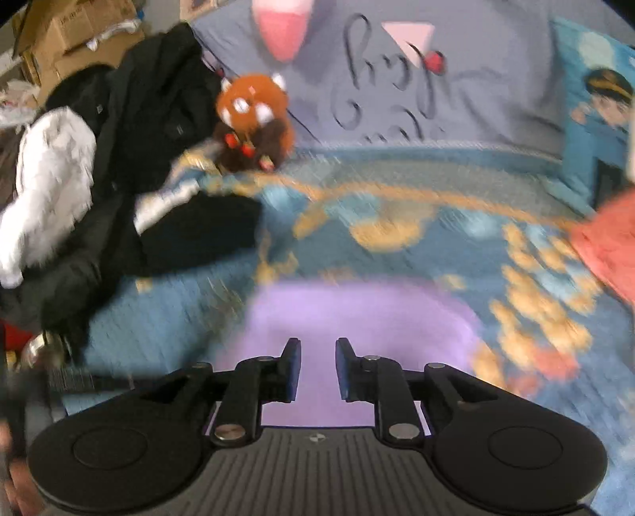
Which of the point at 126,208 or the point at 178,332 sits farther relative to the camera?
the point at 126,208

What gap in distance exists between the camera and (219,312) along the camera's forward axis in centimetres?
42.3

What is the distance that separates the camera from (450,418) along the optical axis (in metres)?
0.06

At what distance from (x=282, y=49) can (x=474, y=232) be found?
51.2 centimetres

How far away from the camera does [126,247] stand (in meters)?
0.46

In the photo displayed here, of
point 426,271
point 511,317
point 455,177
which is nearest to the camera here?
point 511,317

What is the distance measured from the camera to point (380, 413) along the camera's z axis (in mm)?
63

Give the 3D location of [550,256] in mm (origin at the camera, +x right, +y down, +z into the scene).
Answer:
(295, -24, 289)

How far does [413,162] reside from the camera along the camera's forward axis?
0.50 metres

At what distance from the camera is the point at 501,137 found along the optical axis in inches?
17.07

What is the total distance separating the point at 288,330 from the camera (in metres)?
0.26

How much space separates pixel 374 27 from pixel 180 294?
2.044 feet

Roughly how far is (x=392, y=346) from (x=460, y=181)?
1.063 ft

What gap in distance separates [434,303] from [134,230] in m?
0.54

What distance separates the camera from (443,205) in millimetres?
395

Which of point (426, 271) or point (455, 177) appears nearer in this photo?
point (426, 271)

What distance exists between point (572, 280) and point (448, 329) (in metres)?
0.20

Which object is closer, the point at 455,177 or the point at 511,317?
the point at 511,317

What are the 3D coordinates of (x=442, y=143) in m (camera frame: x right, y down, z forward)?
(0.244, -0.258, 0.502)

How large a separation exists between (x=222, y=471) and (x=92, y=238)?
573 millimetres

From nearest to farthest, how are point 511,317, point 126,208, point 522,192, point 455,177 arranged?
point 511,317
point 522,192
point 455,177
point 126,208

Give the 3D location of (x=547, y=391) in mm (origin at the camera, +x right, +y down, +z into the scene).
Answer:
(212, 108, 196)

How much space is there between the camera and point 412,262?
1.116ft
